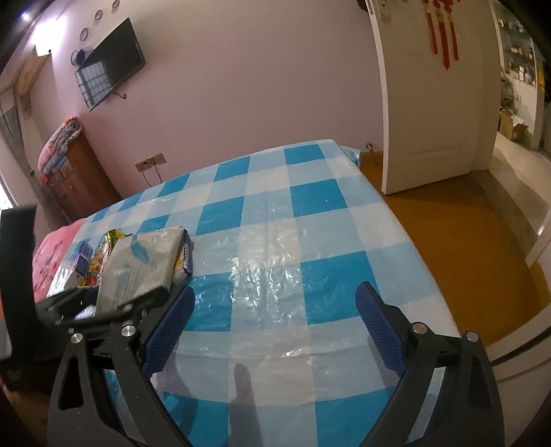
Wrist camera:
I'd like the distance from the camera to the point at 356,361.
10.8 cm
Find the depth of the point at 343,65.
88.9 cm
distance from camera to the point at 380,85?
93.9 cm
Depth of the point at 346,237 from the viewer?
18.3 cm
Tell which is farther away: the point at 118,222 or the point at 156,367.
the point at 118,222
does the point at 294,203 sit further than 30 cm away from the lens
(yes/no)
no
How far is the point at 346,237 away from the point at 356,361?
10.8 cm
